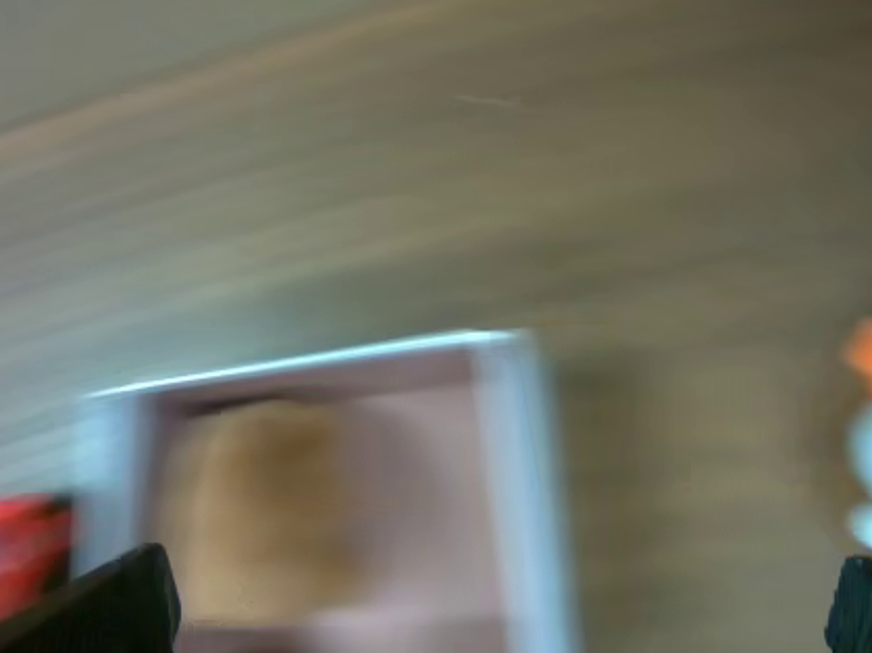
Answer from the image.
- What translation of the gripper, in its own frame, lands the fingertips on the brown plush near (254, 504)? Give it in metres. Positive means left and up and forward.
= (0.116, -0.122, 0.167)
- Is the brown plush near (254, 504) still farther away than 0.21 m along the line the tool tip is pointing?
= no
